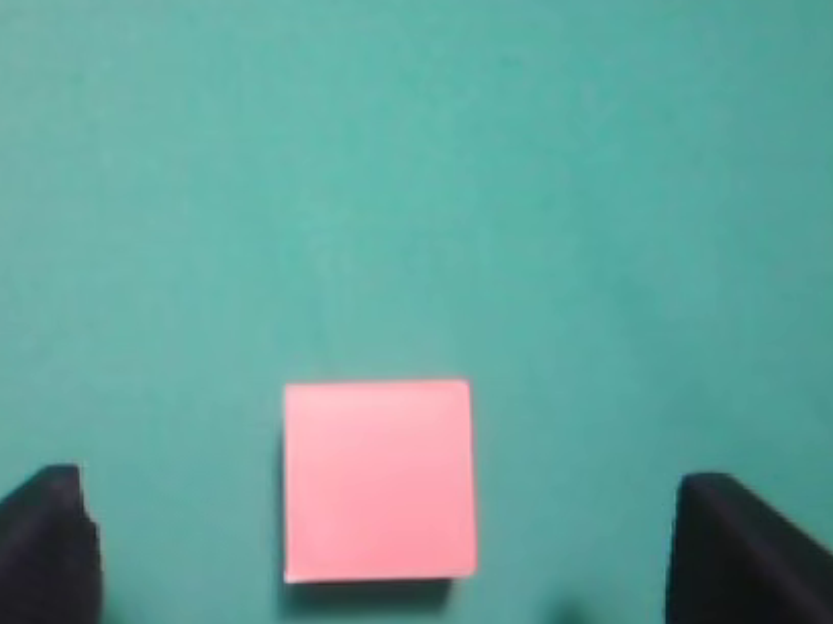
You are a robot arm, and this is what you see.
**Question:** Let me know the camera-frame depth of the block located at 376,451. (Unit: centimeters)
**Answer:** 15.8 centimeters

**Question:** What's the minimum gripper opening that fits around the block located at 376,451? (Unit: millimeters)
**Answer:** 30 millimeters

